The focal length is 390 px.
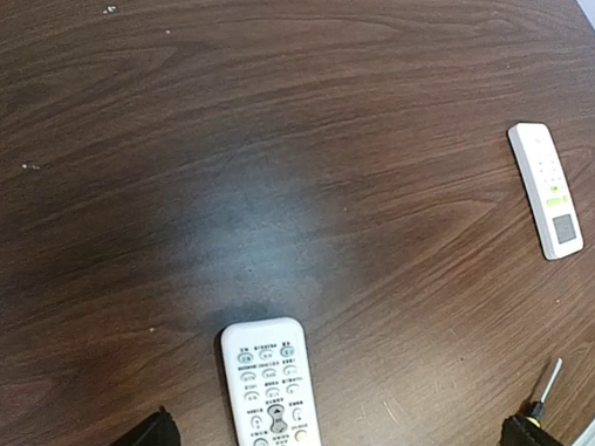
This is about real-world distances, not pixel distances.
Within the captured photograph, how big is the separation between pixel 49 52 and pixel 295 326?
0.269m

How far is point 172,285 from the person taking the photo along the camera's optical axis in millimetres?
234

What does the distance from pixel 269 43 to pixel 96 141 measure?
15.2 centimetres

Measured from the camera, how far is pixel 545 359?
30.0 cm

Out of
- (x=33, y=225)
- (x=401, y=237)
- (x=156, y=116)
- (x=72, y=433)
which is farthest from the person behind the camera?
(x=401, y=237)

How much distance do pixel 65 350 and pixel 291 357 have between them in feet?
0.460

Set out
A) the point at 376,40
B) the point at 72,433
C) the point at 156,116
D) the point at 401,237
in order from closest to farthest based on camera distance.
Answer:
the point at 72,433 → the point at 156,116 → the point at 401,237 → the point at 376,40

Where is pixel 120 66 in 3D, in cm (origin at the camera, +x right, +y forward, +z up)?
(-13.2, 25.6, 11.5)

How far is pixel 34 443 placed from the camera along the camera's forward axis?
0.603 feet

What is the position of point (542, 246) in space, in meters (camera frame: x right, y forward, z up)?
(0.235, 0.328, -0.021)

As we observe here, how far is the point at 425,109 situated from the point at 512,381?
25.0 cm

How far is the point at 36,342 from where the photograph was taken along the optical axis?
20.1 cm

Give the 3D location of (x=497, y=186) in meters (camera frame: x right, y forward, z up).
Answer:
(0.181, 0.327, 0.035)

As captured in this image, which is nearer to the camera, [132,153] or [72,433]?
[72,433]

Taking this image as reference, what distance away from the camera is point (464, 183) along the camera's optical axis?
31.5cm

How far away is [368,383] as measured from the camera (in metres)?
0.252

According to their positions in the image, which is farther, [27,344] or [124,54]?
[124,54]

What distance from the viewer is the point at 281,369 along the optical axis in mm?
219

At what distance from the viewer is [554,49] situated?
428mm

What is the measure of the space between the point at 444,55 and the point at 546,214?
184 millimetres

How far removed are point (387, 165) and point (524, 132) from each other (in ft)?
0.533

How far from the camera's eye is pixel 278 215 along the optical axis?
0.263 m

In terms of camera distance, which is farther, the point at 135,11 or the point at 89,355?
the point at 135,11
